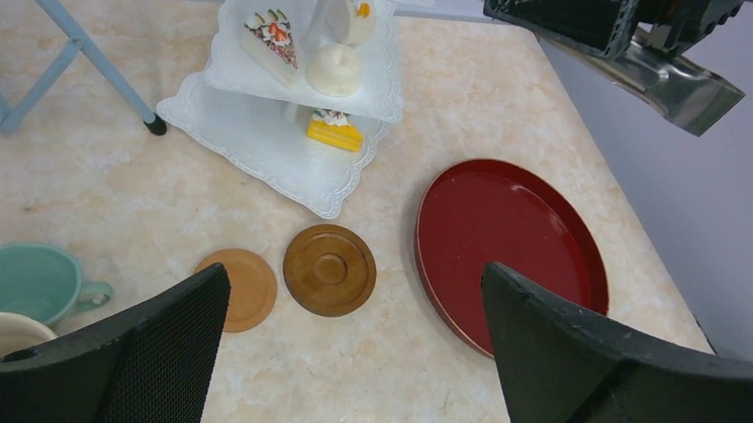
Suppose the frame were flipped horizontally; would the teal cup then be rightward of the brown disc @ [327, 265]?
yes
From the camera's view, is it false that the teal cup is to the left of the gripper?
no
